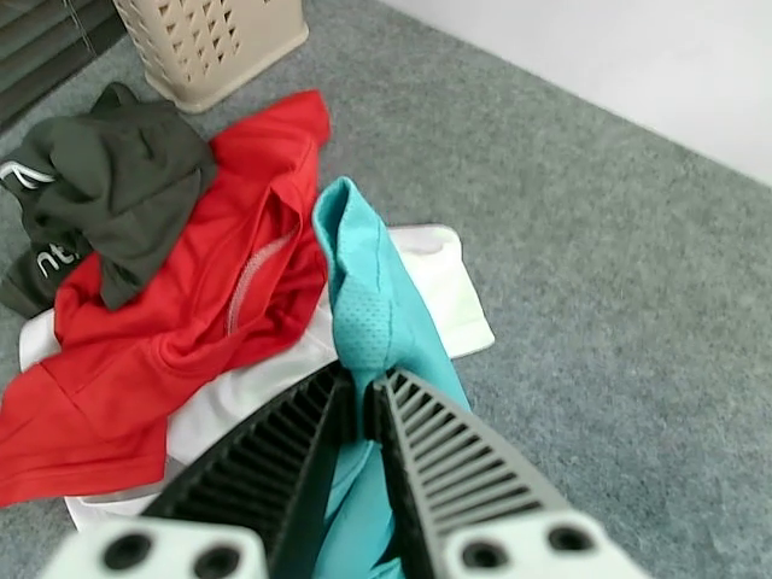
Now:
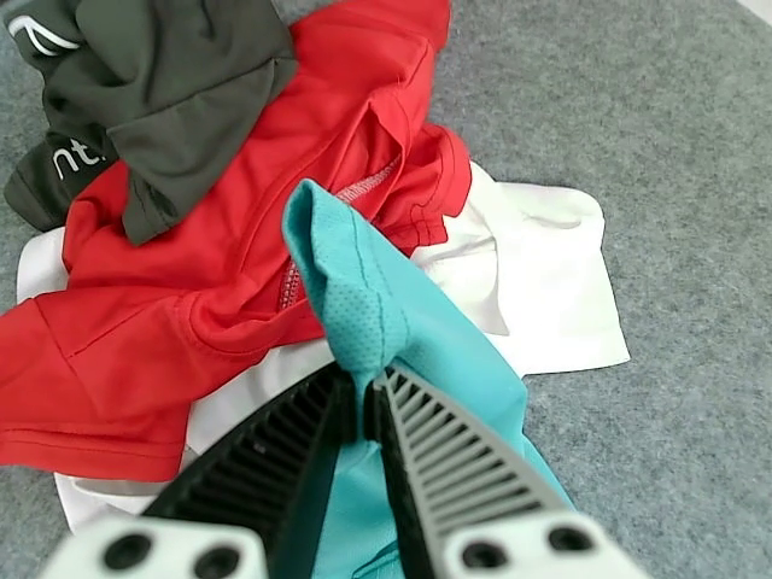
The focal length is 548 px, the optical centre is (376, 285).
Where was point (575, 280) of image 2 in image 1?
[450, 289]
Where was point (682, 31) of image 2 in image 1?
[502, 104]
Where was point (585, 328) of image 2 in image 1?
[462, 323]
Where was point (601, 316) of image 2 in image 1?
[472, 312]
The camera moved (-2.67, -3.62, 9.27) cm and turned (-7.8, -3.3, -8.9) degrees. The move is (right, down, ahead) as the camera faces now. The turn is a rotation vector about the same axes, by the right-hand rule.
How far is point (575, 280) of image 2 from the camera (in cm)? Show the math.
In image 1: (450, 289)
Lens distortion: small
Corrected for the turn = (450, 289) rotated by (7.8, 3.3, 8.9) degrees = (487, 228)
Shift in x = 487 - 575 = -88 px
Pixels from centre = 487 - 376 = 111 px
Depth = (focal length * move right - pixels from centre * move ahead) / shift = (548 * (-2.67) - 111 * 9.27) / (-88) = (-1463.16 - 1028.97) / (-88) = -2492.13 / (-88) = 28.3 cm
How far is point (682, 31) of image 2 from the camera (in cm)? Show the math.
In image 1: (502, 104)
Lens distortion: small
Corrected for the turn = (502, 104) rotated by (7.8, 3.3, 8.9) degrees = (578, 40)
Shift in x = 578 - 682 = -104 px
Pixels from centre = 578 - 376 = 202 px
Depth = (focal length * move right - pixels from centre * move ahead) / shift = (548 * (-2.67) - 202 * 9.27) / (-104) = (-1463.16 - 1872.54) / (-104) = -3335.7 / (-104) = 32.1 cm
